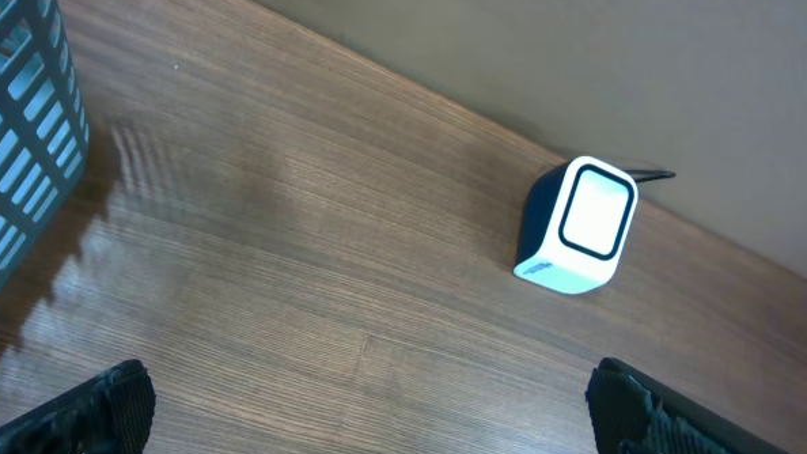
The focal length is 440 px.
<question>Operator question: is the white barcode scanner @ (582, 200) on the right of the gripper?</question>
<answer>yes</answer>
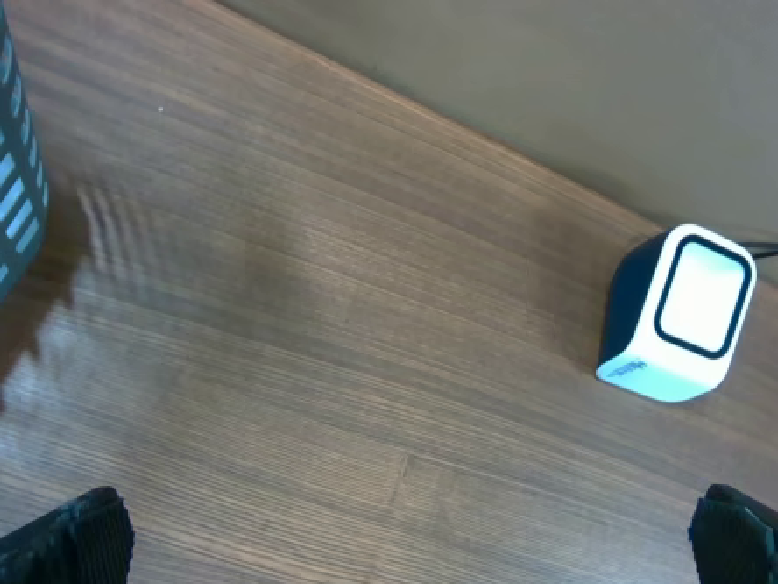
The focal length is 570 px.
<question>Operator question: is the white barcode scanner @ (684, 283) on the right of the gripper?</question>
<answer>yes</answer>
